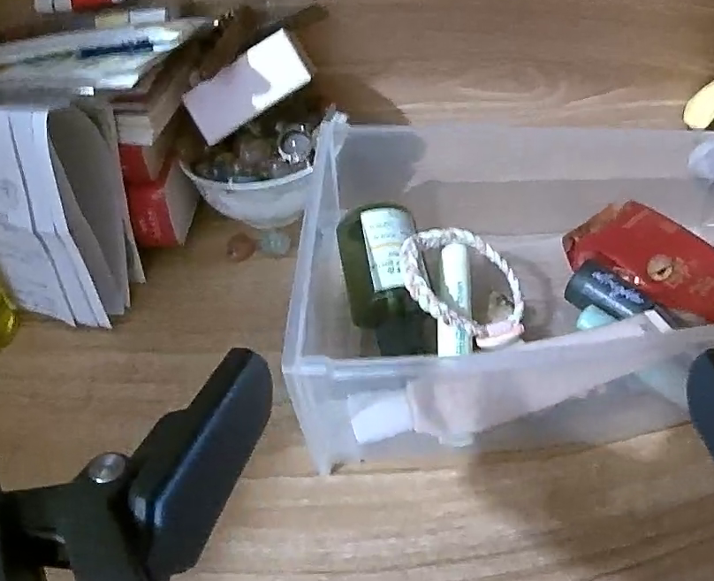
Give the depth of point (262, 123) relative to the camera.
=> I'd estimate 31.3 cm.
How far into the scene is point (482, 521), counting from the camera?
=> Depth: 20.6 cm.
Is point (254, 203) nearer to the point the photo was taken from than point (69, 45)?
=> No
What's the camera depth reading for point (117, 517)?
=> 6.8 cm, roughly.
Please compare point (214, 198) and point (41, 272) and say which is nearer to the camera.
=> The closer one is point (41, 272).
